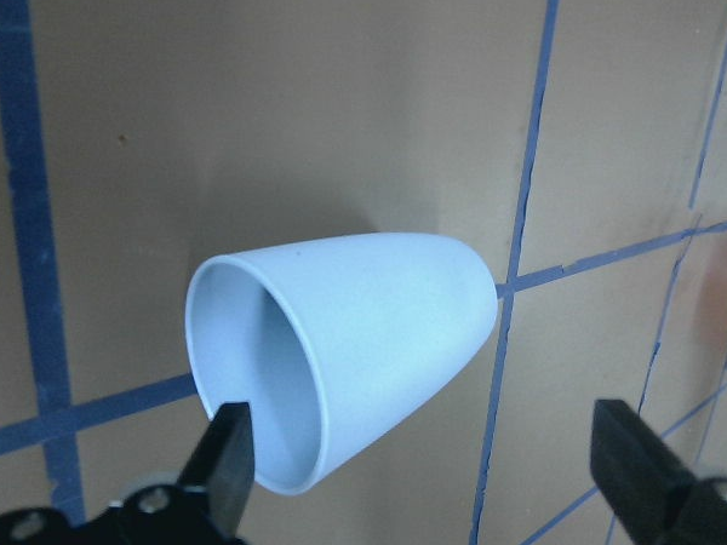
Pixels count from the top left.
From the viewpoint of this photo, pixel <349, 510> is 29.8 centimeters away.
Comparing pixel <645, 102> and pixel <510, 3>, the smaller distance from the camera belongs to pixel <510, 3>.
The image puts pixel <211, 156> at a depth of 19.7 centimeters.
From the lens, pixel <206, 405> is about 20.4 centimeters away.
